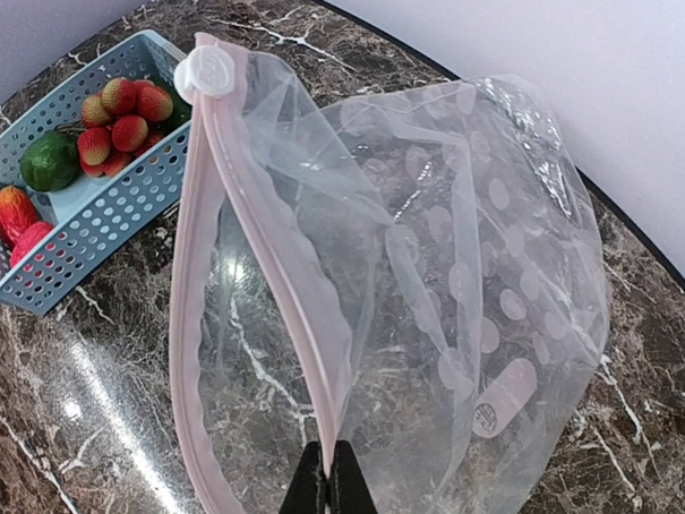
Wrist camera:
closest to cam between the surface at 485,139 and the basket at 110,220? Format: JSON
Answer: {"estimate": "basket at 110,220"}
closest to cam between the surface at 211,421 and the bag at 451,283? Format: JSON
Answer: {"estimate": "surface at 211,421"}
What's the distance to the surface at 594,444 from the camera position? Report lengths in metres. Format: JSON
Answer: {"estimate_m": 0.262}
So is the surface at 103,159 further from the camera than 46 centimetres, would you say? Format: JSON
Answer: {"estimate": false}
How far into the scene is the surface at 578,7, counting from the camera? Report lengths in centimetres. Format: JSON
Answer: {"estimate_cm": 26.9}
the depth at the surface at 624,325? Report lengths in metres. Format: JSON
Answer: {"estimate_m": 0.304}
